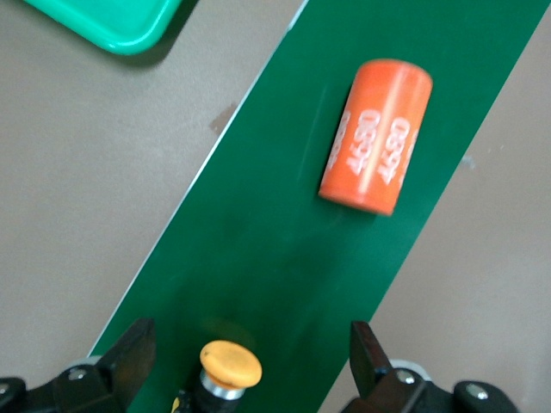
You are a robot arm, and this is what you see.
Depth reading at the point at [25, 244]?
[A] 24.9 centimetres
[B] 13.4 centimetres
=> A
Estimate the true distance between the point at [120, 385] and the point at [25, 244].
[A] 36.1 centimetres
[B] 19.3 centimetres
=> B
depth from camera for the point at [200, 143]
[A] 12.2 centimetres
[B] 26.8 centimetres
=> B
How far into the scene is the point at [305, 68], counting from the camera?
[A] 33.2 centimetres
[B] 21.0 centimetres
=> B
